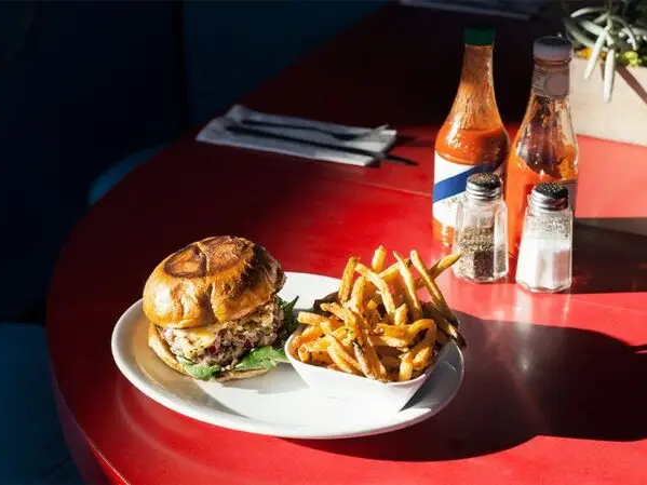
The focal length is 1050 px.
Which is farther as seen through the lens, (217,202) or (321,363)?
(217,202)

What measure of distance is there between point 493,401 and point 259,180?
0.69m

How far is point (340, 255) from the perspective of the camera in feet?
5.00

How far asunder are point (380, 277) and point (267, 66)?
2.21 metres

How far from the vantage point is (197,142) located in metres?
1.89

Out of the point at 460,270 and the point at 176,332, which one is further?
the point at 460,270

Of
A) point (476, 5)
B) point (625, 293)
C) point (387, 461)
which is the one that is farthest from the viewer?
point (476, 5)

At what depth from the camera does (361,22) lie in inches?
101

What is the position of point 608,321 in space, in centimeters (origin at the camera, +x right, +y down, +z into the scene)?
(37, 10, 136)

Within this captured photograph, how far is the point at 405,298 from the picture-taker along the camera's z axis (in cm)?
119

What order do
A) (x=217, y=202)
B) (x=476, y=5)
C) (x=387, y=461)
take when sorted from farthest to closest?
(x=476, y=5)
(x=217, y=202)
(x=387, y=461)

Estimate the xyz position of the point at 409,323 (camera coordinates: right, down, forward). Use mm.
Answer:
(95, 89, 1157)

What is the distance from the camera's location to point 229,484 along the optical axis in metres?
1.07

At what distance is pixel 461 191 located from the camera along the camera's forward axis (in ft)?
4.85

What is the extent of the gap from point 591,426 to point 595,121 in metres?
0.84

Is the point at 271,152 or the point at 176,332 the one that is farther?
the point at 271,152

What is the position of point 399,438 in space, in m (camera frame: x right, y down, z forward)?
(0.08, 0.21, 1.14)

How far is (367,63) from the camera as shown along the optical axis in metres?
2.30

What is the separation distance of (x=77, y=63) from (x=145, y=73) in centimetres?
34

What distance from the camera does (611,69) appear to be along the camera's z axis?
1.75 metres

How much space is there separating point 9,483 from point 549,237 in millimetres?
836

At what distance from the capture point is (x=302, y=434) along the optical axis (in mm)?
1092

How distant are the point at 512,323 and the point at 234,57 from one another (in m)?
2.18
